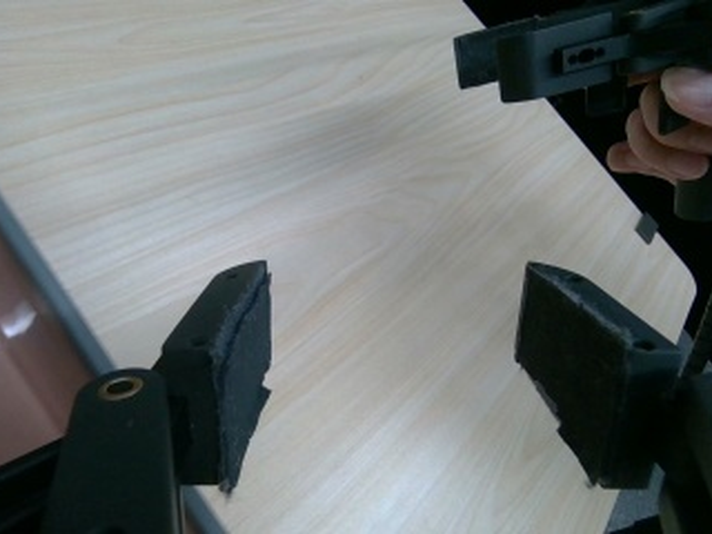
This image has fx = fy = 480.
Of the point at 401,481 and the point at 374,123, which has the smaller depth?
the point at 401,481
In three-dimensional space, how far apart are the point at 401,481 and the point at 374,123?
252 mm
Give me the range from the camera to the point at 308,475.
228 mm
Does the camera see the point at 477,56 at a greater distance than the point at 619,230? Return a boolean.
false
Find the depth of the point at 219,332.
74 mm
How far is the point at 203,401 from where the picture was taken?
71 mm
Distance from the point at 477,56 to the point at 308,475?
211 mm
